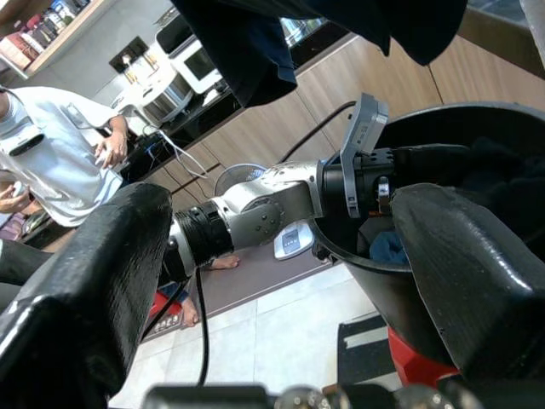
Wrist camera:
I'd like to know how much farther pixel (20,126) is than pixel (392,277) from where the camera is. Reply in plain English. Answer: That's about 94.7cm.
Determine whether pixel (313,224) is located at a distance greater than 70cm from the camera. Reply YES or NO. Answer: NO
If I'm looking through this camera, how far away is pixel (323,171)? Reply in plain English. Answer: About 32.6cm from the camera.
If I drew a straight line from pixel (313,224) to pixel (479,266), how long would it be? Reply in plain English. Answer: It's about 31.3cm.
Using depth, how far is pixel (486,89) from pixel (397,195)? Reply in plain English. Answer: I'd say 95.5cm.
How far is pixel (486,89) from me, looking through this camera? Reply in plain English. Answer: About 85.1cm from the camera.
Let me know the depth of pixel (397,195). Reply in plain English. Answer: Close to 9.7cm.
